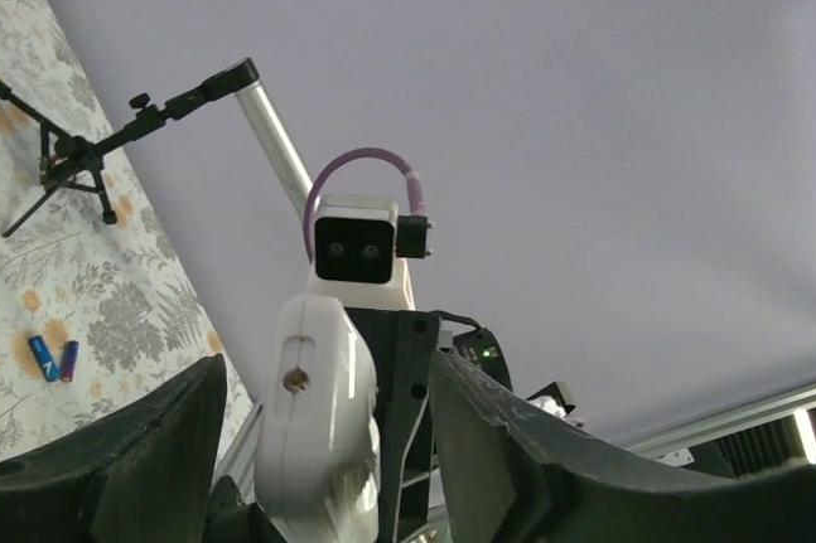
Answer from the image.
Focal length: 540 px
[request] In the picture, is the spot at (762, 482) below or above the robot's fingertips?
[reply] below
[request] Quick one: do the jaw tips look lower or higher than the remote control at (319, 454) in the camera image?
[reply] higher
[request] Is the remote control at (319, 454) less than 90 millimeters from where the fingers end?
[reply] yep
